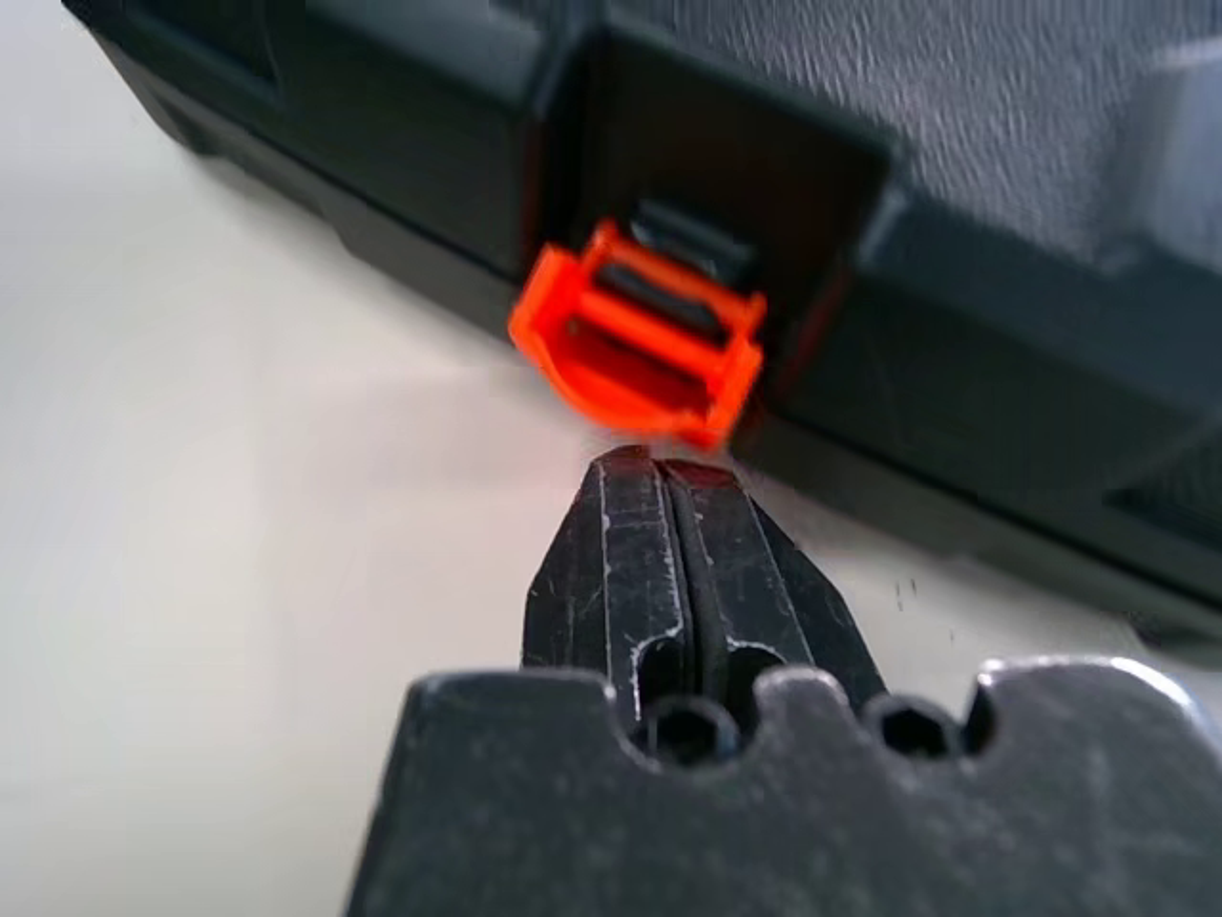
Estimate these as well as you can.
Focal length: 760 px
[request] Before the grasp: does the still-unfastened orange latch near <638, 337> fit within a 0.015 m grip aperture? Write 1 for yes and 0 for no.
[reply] 0
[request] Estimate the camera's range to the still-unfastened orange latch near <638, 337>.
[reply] 8.9 cm
